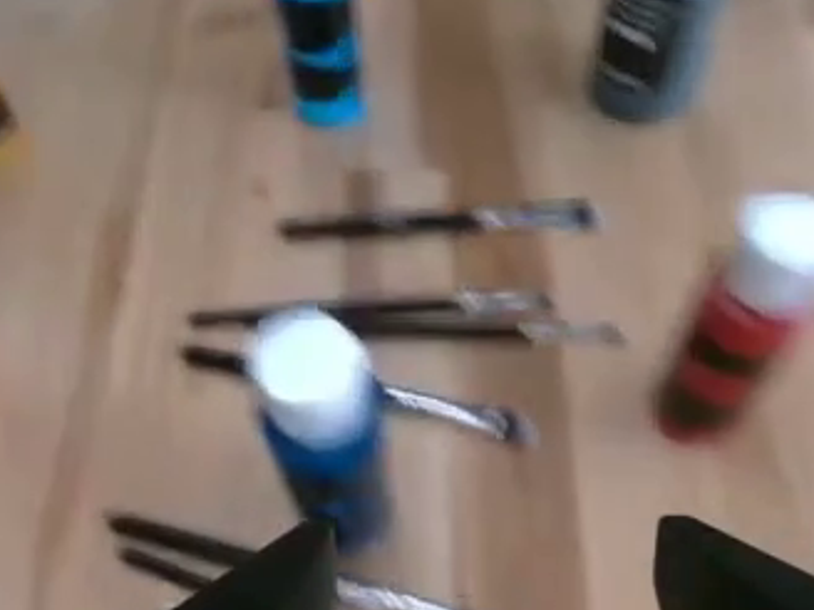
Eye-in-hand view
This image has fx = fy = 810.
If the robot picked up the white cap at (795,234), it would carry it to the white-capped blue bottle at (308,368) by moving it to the left in the frame.
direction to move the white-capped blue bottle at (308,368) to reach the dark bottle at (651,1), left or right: right
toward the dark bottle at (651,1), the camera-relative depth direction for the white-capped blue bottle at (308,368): farther
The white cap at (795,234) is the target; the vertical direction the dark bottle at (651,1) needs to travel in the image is down.
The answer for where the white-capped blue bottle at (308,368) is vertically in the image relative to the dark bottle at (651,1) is down.
